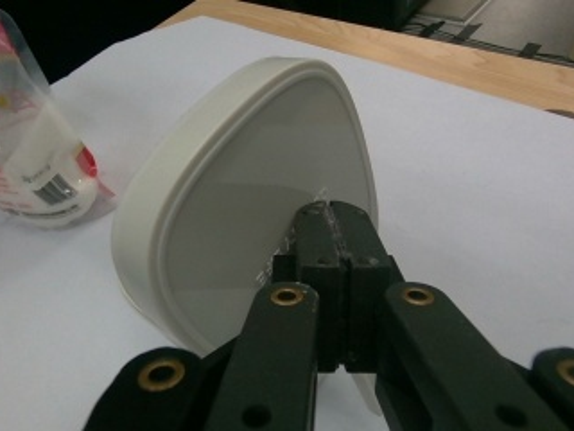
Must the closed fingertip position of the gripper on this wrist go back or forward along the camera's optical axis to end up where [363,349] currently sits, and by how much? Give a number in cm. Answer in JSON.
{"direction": "back", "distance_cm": 3.1}

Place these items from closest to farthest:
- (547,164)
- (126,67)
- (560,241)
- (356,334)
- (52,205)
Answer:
(356,334), (560,241), (547,164), (52,205), (126,67)

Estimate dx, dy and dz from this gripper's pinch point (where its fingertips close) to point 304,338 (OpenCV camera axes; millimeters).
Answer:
(-9, 13, -51)

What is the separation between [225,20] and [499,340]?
1.720 ft

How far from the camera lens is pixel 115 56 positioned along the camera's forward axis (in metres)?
0.510

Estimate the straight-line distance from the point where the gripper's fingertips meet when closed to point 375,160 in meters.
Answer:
0.207

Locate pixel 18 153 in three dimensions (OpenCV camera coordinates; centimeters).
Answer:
(-18.3, -4.2, 26.9)

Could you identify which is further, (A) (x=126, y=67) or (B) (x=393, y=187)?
(A) (x=126, y=67)

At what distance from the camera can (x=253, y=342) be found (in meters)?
0.061

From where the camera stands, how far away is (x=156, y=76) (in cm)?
45.8

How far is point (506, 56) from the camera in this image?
0.371 metres

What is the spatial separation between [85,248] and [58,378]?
0.335 feet

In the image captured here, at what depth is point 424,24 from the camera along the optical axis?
1599 millimetres

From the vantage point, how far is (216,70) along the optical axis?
0.437 meters

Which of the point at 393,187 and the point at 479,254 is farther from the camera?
the point at 393,187

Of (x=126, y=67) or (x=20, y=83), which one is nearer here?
(x=20, y=83)

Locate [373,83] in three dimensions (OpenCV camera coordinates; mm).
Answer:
(82, -124, 363)

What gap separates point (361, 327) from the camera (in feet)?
0.264

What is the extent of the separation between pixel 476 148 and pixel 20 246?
0.379 meters

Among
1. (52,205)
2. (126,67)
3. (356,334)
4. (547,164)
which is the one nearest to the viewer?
(356,334)

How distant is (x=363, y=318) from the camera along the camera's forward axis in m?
0.080

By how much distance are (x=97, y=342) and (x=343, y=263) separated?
0.238m

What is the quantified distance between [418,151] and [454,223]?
2.82 inches

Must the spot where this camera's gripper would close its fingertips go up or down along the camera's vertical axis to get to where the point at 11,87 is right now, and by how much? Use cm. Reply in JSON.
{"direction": "up", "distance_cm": 8.6}

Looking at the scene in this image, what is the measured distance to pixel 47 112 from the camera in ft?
0.867

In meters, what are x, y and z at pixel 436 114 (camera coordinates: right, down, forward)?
(0.125, -0.084, 0.321)

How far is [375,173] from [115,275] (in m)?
0.210
